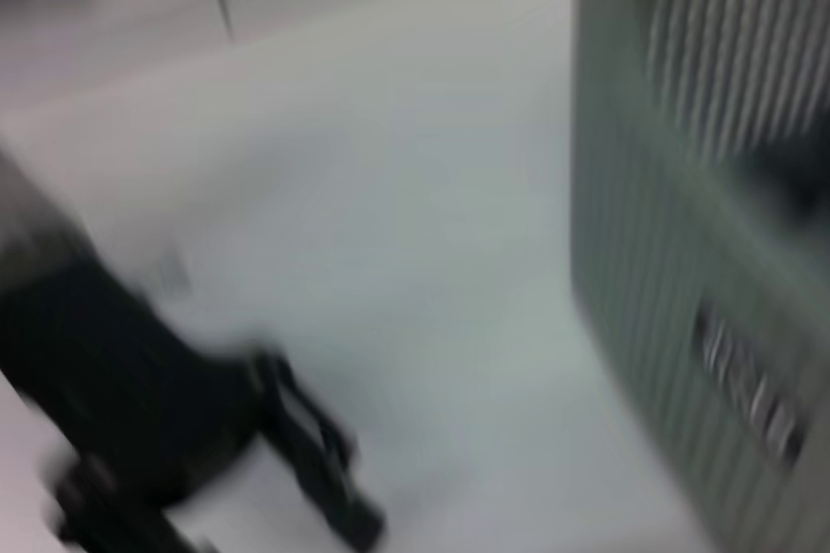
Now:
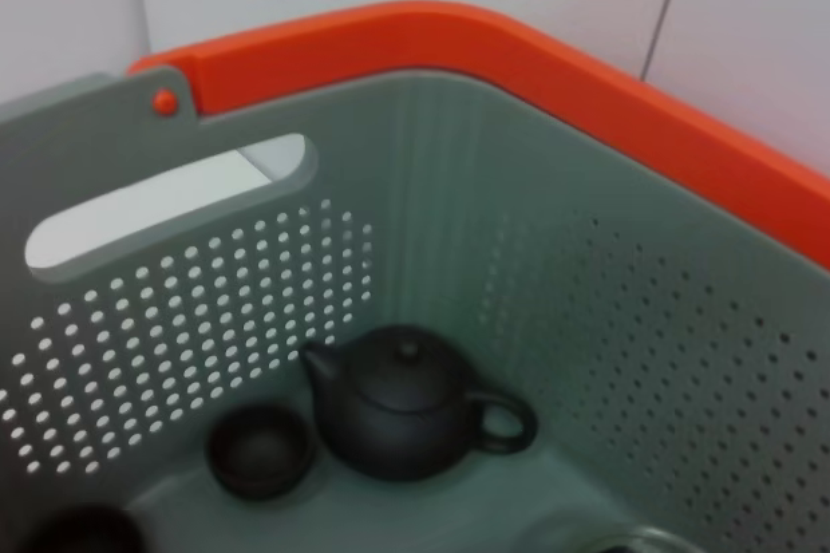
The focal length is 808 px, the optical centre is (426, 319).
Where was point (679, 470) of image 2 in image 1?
out of view
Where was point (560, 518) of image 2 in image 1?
out of view
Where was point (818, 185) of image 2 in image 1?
out of view
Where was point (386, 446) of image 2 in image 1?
out of view
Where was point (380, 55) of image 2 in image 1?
out of view
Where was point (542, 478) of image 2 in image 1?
out of view
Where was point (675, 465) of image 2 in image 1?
out of view
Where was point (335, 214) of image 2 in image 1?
out of view
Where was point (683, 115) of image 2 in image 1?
out of view
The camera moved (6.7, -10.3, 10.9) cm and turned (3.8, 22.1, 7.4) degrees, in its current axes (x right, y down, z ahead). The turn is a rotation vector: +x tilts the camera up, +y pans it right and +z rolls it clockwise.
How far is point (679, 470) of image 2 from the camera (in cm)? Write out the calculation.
Same point in image 1: out of view, so can't triangulate
Depth by eye ~ 34.2 cm
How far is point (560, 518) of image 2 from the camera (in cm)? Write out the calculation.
Same point in image 1: out of view, so can't triangulate
Depth by eye ~ 37.5 cm
